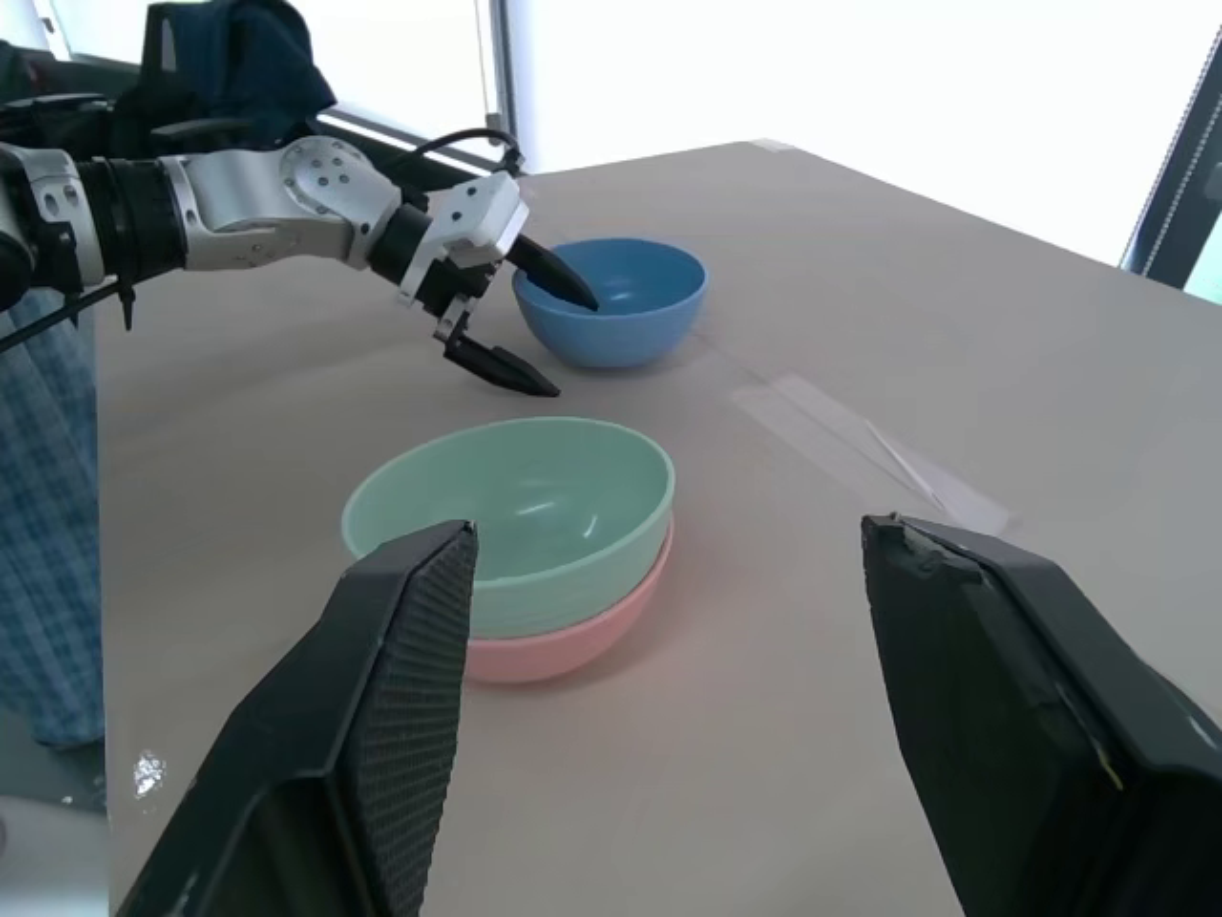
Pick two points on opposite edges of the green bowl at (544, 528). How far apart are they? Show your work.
Actual size ≈ 12.1 cm
Opposite edges: (342, 528), (665, 528)
Size in pixels = 665 - 342 = 323 px
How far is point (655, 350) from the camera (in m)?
0.475
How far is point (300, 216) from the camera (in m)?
0.408
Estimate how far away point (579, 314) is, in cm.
49.9
